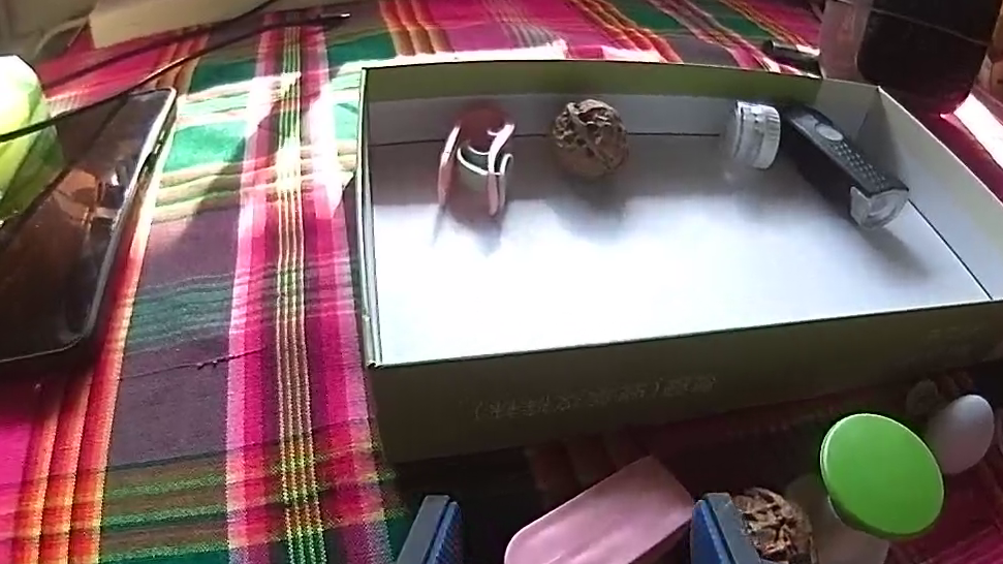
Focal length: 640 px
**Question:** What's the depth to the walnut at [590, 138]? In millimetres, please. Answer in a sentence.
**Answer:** The camera is separated from the walnut at [590, 138] by 214 mm.

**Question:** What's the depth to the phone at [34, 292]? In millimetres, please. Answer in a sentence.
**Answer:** The camera is separated from the phone at [34, 292] by 153 mm.

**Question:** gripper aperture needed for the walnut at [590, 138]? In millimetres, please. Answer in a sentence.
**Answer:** A gripper closing on the walnut at [590, 138] needs an opening of about 26 mm.

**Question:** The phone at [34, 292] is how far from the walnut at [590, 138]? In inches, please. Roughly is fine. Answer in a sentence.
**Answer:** Taking depth into account, the walnut at [590, 138] and the phone at [34, 292] are 8 in apart.

